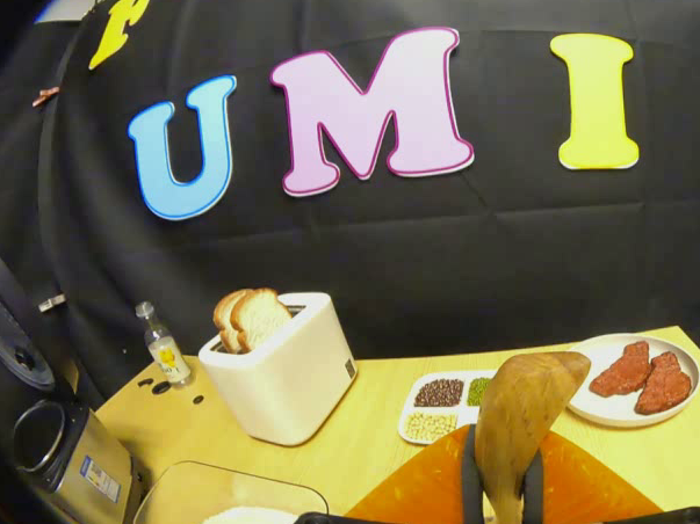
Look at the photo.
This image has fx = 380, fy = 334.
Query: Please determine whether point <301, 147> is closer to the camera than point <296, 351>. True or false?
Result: false
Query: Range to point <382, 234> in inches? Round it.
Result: 26 in
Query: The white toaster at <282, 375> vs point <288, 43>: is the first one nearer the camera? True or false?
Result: true
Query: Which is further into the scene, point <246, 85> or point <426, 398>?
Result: point <246, 85>
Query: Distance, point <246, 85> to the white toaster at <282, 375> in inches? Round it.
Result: 24 in
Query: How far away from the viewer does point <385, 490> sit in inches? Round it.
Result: 4 in
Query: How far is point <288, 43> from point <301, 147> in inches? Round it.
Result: 10 in
